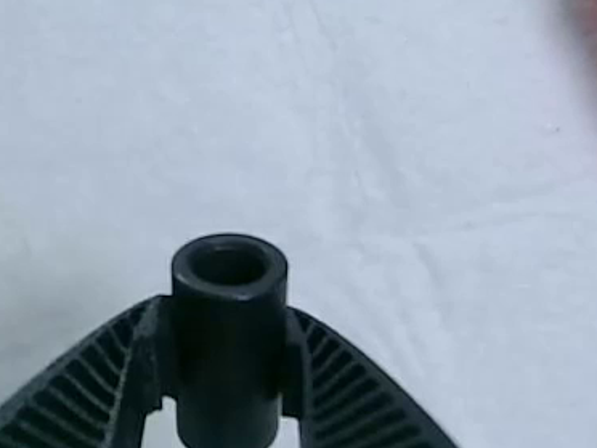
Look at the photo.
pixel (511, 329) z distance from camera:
211 mm.
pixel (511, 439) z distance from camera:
202 mm.
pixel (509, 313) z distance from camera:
212 mm.
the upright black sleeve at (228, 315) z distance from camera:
122 mm.
